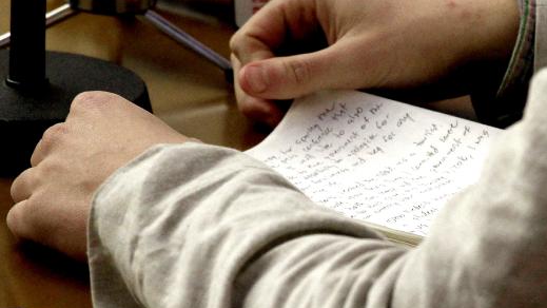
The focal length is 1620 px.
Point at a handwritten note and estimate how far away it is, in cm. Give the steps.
Position in the image: (376, 156)
Opposite edges: (250, 150), (480, 169)
Span in the image = √((480 - 250)² + (169 - 150)²) = 231 px
Real span ≈ 12.6 cm
Distance = focal length · real span / span in the image = 1620 · 12.6 / 231 = 88.4 cm
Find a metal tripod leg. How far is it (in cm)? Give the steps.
Position in the image: (189, 41)
Opposite edges: (144, 13), (232, 71)
Span in the image = √((232 - 144)² + (71 - 13)²) = 105 px
Real span ≈ 6.7 cm
Distance = focal length · real span / span in the image = 1620 · 6.7 / 105 = 103.4 cm
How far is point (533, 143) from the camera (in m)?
0.642
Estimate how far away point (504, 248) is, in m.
0.639
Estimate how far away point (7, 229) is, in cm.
81.2
